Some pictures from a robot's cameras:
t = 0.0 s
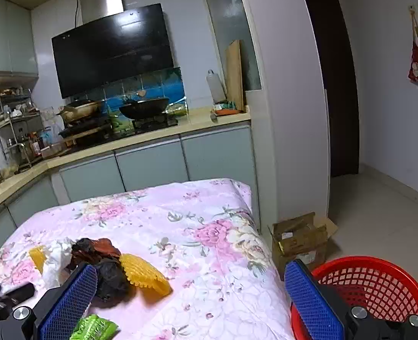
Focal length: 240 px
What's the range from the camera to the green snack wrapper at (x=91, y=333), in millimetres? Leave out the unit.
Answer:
194
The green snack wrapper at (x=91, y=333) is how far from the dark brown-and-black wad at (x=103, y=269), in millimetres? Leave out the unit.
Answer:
86
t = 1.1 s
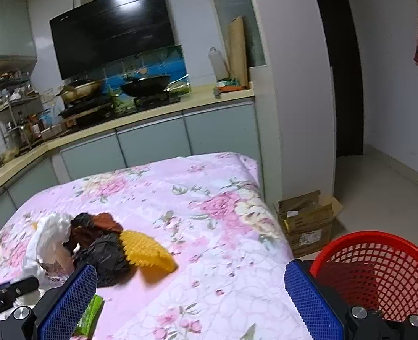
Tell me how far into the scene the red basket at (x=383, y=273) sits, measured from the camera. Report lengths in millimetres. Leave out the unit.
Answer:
267
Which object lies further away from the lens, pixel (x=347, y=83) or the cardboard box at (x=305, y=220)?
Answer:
pixel (x=347, y=83)
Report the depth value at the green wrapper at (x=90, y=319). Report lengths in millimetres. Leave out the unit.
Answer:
202
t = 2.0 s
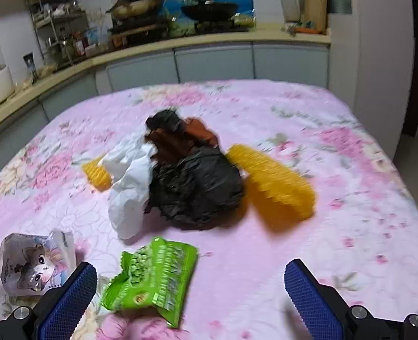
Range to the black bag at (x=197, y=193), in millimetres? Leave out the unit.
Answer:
173
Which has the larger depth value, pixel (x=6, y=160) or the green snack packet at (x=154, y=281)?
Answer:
pixel (x=6, y=160)
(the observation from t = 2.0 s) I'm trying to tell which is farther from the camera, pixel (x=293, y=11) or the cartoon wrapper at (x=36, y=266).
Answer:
pixel (x=293, y=11)
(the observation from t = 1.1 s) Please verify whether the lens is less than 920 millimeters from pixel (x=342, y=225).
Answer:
no
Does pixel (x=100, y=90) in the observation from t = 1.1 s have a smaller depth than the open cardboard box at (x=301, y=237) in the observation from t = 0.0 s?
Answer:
no
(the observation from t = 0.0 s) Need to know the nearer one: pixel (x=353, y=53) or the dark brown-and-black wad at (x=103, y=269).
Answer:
dark brown-and-black wad at (x=103, y=269)
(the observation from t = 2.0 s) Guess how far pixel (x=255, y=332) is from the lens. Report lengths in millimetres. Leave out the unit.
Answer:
112
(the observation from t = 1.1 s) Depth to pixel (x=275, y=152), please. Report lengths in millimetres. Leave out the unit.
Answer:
1091
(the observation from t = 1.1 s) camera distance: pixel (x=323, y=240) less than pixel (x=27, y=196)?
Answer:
no
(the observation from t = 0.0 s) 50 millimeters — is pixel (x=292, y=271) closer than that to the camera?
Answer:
no
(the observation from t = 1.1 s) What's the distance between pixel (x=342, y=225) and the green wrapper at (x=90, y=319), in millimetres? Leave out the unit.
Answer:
1390
